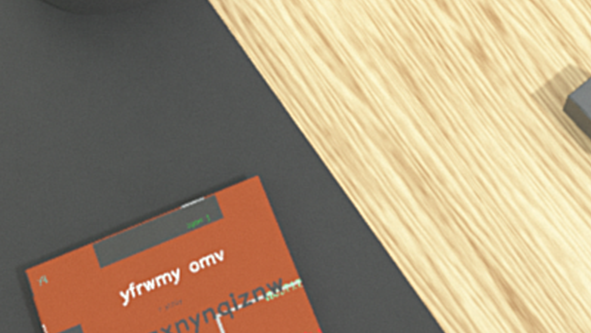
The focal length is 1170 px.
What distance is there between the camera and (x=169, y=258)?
1.935 ft

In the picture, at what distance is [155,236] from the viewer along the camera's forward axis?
0.59 m

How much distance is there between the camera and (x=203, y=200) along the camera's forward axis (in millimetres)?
597

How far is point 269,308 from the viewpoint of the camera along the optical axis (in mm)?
578
